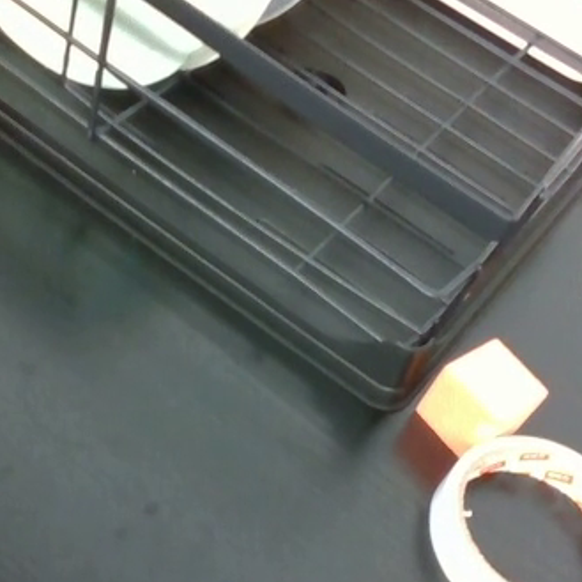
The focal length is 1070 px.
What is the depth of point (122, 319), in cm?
52.2
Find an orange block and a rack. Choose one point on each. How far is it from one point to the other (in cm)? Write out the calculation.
Orange block: pixel (485, 393), depth ≈ 49.9 cm
Rack: pixel (375, 153), depth ≈ 43.7 cm
Gap in the image plane ≈ 11.4 cm
Depth gap = 49.9 - 43.7 = 6.2 cm
Total distance = sqrt(gap in the image plane^2 + depth gap^2) = sqrt(11.4^2 + 6.2^2) = 13.0 cm
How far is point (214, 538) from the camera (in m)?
0.468
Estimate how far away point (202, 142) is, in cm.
58.7
